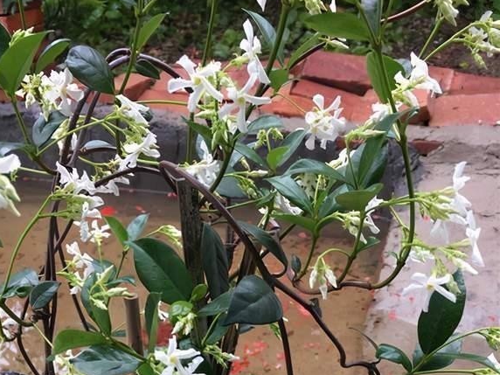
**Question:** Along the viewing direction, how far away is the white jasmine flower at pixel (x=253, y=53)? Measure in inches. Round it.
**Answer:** 20 in

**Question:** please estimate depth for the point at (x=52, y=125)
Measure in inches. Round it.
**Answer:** 22 in

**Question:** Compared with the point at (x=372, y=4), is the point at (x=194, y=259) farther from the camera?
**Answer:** yep

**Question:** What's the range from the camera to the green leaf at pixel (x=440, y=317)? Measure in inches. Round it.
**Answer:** 22 in

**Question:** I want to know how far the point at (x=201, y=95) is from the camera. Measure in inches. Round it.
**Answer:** 20 in

